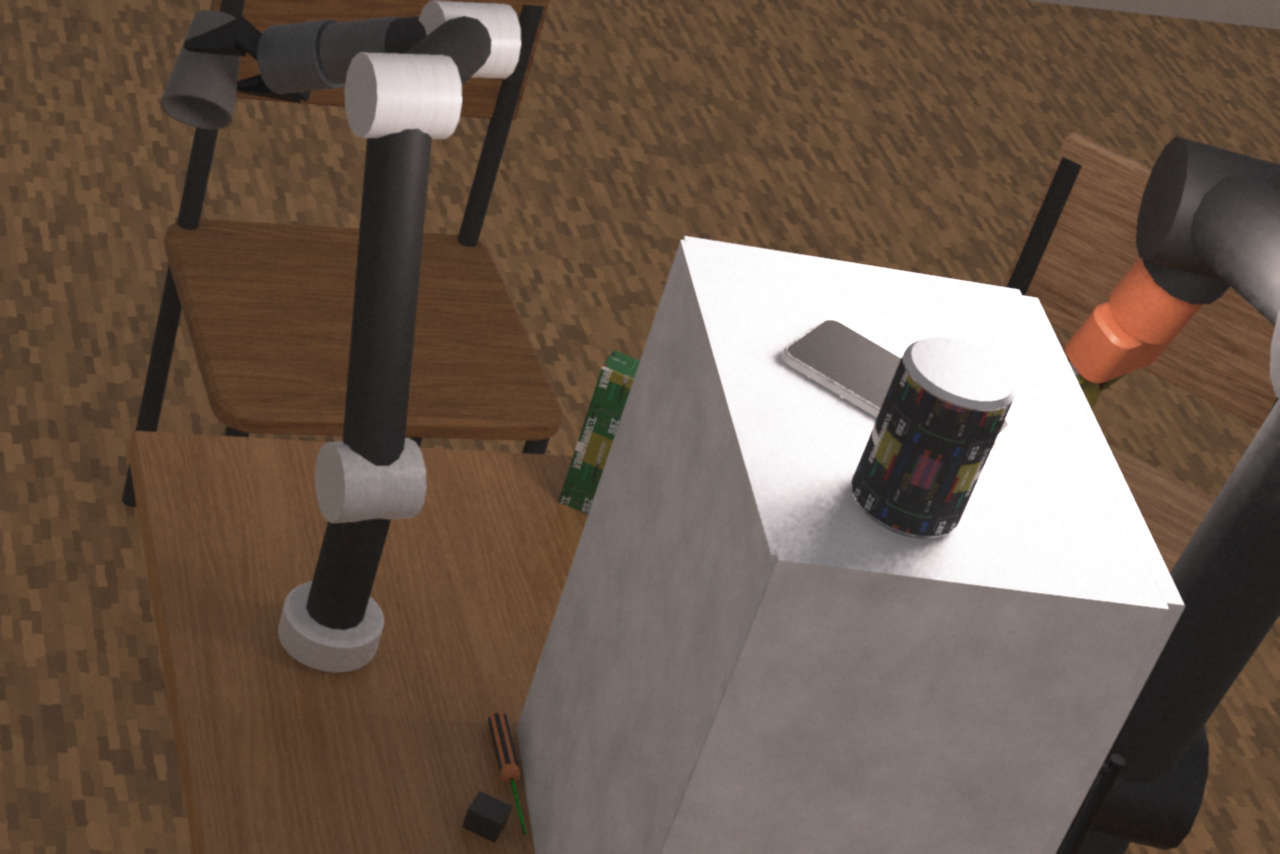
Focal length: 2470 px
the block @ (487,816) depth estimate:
1.93 metres.
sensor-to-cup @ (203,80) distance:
2.23 metres.
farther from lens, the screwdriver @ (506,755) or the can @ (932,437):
The screwdriver.
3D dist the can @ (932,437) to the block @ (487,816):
0.59 metres.
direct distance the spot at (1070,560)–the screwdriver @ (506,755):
0.59 metres.
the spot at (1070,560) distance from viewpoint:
1.59 metres.
